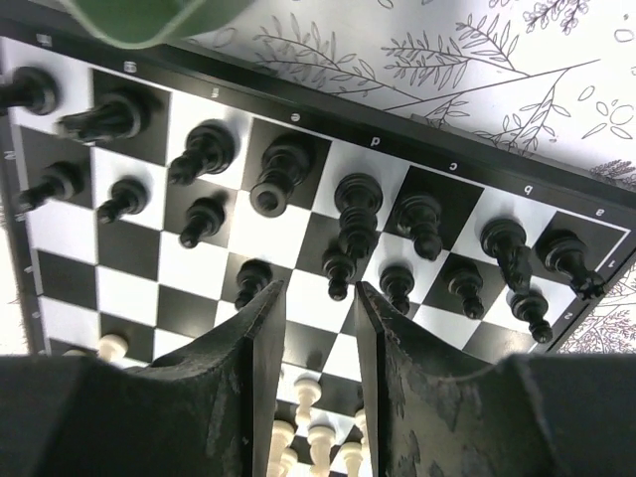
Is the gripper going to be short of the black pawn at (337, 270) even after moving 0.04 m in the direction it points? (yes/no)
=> no
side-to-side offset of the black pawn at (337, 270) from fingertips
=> 0.009 m right
